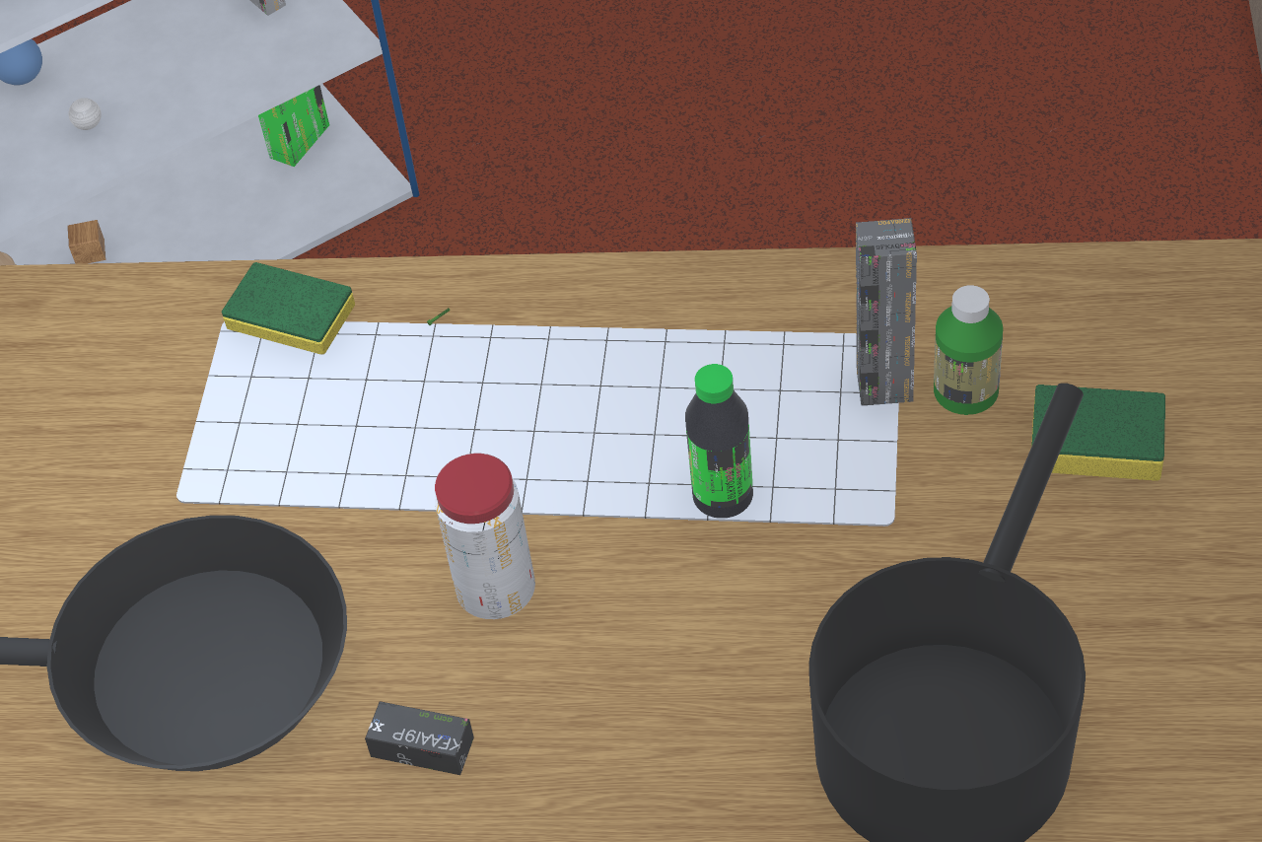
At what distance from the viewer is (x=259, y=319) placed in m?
2.117

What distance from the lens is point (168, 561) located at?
196.7 centimetres

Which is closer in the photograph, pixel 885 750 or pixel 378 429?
pixel 885 750

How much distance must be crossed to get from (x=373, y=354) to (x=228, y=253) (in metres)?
1.142

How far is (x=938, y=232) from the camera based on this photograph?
3.140 meters

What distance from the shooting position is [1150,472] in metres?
1.955

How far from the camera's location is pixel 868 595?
5.907 feet

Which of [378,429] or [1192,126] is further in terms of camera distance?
[1192,126]

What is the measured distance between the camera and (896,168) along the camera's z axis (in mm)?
3219

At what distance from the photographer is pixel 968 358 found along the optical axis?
196.5 centimetres

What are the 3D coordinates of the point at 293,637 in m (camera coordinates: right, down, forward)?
(-0.274, 0.175, 1.929)

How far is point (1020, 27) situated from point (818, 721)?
6.117 ft

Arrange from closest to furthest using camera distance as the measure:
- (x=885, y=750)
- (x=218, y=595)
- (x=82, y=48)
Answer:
(x=885, y=750) < (x=218, y=595) < (x=82, y=48)

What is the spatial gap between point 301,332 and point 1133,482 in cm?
73.1

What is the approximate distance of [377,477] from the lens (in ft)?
6.649

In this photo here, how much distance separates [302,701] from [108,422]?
0.359 m

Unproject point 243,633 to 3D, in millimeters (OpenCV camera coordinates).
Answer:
(-315, 173, 1935)
